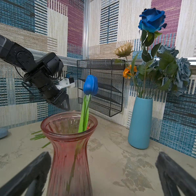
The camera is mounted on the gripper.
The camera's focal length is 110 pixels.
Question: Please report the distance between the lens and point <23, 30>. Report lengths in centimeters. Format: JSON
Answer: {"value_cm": 63.2}

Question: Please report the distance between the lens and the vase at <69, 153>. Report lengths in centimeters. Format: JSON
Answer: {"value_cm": 18.4}

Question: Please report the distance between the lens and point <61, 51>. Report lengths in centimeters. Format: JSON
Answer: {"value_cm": 80.0}

